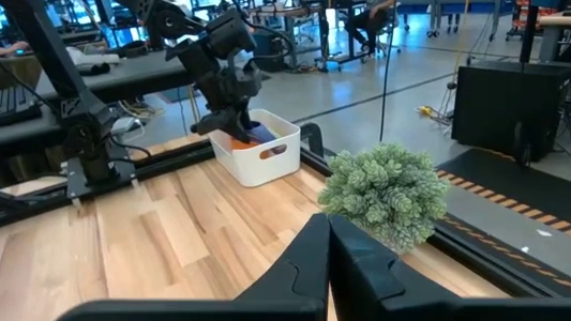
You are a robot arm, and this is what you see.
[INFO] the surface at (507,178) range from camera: 2.12 meters
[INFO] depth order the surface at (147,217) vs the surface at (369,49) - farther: The surface at (369,49)
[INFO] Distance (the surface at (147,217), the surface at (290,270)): 0.59 meters
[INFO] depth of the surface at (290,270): 0.07 meters
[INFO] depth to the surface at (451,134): 2.61 meters
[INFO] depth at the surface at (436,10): 5.62 meters
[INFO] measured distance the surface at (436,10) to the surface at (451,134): 3.96 meters
